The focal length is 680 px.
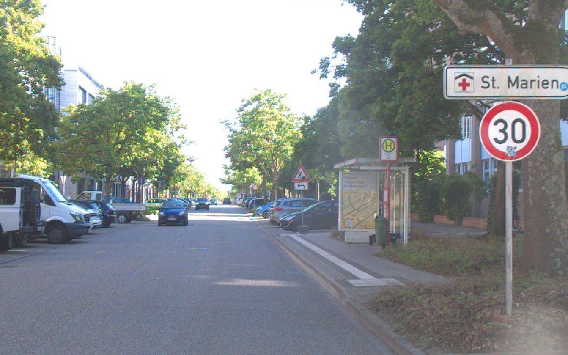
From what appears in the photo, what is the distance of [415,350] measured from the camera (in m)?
7.06

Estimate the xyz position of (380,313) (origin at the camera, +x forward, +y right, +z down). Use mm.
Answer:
(9109, 1280, 1722)

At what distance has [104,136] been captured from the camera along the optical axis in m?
53.4

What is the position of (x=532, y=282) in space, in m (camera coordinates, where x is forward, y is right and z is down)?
(7.81, 2.78, 1.12)

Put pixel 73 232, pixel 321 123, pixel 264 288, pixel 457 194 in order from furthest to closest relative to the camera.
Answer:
pixel 321 123 → pixel 457 194 → pixel 73 232 → pixel 264 288

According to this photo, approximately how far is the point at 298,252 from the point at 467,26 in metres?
9.75

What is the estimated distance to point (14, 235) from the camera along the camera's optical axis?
18985 millimetres

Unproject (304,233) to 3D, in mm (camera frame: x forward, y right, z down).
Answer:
(28157, 836, 2199)

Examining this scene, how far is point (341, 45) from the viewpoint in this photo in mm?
21956

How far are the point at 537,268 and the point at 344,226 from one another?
14.8 m

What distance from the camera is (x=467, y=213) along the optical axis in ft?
118

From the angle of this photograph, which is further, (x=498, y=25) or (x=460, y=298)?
(x=498, y=25)

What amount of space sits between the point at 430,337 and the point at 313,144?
36.7 meters

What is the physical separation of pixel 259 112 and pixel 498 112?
2503 inches

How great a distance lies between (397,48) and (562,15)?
959cm

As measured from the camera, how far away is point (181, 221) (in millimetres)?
40837

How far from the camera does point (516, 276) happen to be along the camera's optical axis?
29.1ft

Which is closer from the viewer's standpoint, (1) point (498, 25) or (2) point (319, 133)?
(1) point (498, 25)

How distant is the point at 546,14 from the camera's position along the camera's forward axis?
30.0 feet

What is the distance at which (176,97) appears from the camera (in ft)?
242

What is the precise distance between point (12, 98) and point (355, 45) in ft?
48.5

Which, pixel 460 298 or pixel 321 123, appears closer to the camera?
pixel 460 298

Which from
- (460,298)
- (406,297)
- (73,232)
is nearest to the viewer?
(460,298)
